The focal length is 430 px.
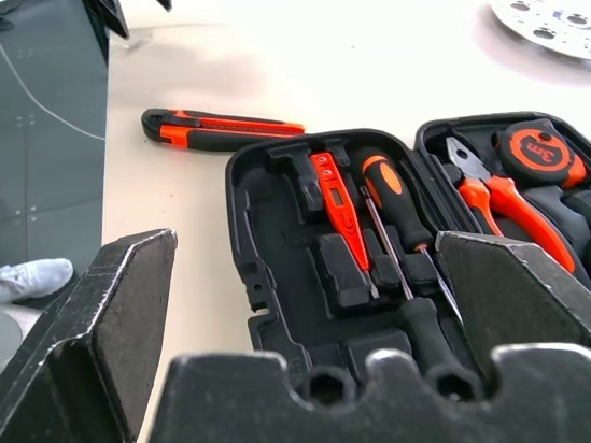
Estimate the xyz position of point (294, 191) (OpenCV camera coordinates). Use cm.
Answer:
(-0.1, -2.2, 31.4)

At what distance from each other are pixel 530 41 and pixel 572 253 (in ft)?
1.077

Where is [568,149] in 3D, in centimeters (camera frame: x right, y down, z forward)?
(20.9, -5.5, 33.3)

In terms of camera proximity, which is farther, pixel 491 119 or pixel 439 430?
pixel 491 119

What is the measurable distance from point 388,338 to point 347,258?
55mm

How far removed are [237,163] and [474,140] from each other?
0.187 meters

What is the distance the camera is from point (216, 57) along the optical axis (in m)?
0.446

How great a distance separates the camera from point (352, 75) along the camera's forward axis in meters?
0.435

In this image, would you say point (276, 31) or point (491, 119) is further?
point (276, 31)

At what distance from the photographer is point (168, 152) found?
36.4cm

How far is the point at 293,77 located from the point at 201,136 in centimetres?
12.9

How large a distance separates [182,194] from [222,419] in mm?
304

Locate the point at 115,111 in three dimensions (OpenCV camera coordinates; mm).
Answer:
(-169, -104, 397)

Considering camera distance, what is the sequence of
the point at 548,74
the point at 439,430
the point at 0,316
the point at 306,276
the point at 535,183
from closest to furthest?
1. the point at 439,430
2. the point at 306,276
3. the point at 535,183
4. the point at 0,316
5. the point at 548,74

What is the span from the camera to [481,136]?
0.345 m

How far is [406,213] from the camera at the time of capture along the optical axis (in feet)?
0.943

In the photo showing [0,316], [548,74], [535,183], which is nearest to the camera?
[535,183]

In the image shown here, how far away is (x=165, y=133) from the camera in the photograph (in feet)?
1.160

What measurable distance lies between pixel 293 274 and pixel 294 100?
20.0 cm

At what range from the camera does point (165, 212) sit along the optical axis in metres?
0.324

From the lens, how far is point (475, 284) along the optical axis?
3.42 inches

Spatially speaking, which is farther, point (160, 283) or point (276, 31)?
point (276, 31)

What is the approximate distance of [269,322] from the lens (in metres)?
0.228
